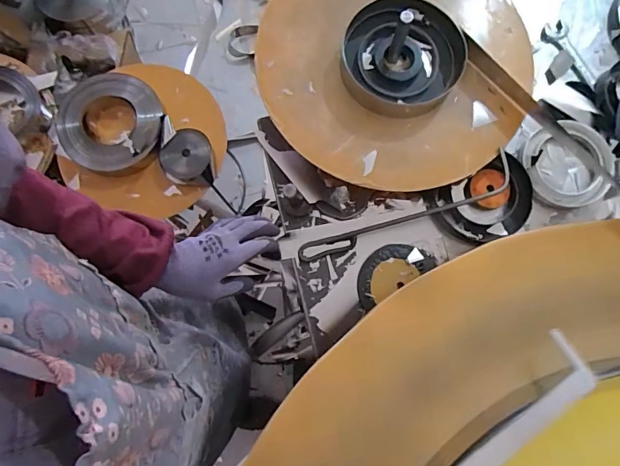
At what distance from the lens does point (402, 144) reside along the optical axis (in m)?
0.576

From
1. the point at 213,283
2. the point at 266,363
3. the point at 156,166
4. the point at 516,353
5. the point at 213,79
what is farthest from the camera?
the point at 213,79

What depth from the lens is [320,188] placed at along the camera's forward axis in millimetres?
646

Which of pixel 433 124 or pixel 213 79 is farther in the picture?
pixel 213 79

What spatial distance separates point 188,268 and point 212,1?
138.9 centimetres

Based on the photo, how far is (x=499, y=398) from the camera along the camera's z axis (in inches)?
20.54

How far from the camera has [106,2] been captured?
4.483 ft

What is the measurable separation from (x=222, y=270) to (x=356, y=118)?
27.8cm

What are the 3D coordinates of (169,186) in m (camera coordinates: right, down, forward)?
(-0.331, -0.110, 0.984)

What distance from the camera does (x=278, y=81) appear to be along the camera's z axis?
59.4 cm

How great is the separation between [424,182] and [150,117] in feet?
2.350

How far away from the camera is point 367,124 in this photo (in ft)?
1.900

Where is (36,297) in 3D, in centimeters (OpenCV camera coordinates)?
(-16.6, 3.9, 25.4)

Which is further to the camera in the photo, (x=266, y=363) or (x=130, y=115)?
(x=266, y=363)

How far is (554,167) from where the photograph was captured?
63.7 cm

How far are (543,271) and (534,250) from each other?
2.9 cm

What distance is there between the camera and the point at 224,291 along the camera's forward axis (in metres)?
0.505

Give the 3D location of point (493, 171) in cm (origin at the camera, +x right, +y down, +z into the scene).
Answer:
(27.0, -9.1, 61.8)

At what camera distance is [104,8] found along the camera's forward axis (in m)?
1.362

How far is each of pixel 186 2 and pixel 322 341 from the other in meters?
1.443

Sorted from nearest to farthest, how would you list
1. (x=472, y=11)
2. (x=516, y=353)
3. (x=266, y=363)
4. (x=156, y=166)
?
(x=516, y=353), (x=472, y=11), (x=156, y=166), (x=266, y=363)

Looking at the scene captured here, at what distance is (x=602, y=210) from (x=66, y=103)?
3.550 ft

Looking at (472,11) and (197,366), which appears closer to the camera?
(197,366)
